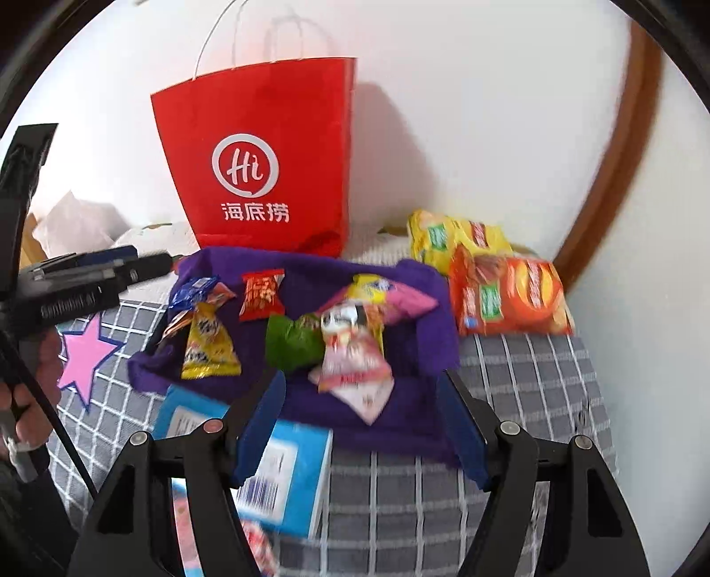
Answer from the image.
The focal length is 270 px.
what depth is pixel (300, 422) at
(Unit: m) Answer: I'd estimate 0.241 m.
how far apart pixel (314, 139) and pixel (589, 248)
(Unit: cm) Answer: Estimated: 54.7 cm.
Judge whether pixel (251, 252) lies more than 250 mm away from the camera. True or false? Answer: true
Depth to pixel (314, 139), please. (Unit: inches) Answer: 9.3 in from the camera.
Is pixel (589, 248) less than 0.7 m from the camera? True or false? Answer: true
